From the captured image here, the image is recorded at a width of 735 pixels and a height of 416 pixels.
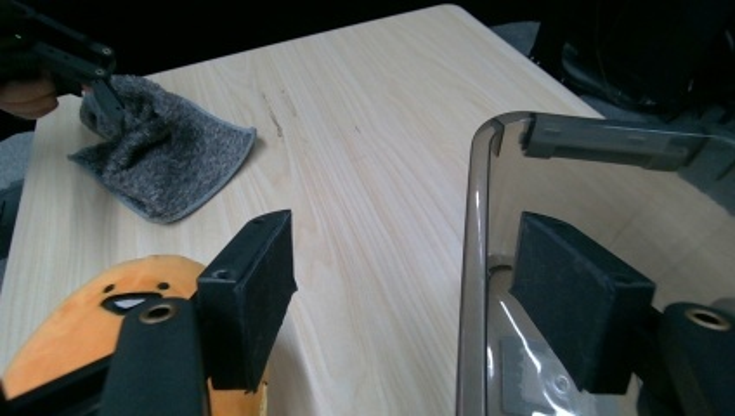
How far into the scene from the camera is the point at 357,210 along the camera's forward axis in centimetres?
34.9

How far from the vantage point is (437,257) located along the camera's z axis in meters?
0.315

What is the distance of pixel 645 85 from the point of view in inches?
55.05

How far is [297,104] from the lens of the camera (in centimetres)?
45.3

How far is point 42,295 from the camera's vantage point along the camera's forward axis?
307 mm

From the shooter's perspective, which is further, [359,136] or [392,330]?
[359,136]

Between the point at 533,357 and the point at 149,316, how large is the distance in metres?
0.262

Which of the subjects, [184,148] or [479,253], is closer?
[479,253]

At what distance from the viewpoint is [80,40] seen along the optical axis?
0.308 meters

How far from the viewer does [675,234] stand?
0.825ft

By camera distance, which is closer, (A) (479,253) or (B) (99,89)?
(A) (479,253)

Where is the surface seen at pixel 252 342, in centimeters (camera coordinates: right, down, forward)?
(-2.2, 2.6, 7.2)

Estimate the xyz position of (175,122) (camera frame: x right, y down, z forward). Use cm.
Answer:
(-21.4, -9.6, 42.0)

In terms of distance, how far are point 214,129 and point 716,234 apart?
44.3 cm

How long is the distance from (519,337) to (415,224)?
4.83 inches

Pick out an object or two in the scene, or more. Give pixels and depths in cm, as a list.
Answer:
- container wall [481, 260]: 16.3 cm

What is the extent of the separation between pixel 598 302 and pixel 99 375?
88 millimetres

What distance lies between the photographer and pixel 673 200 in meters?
0.241
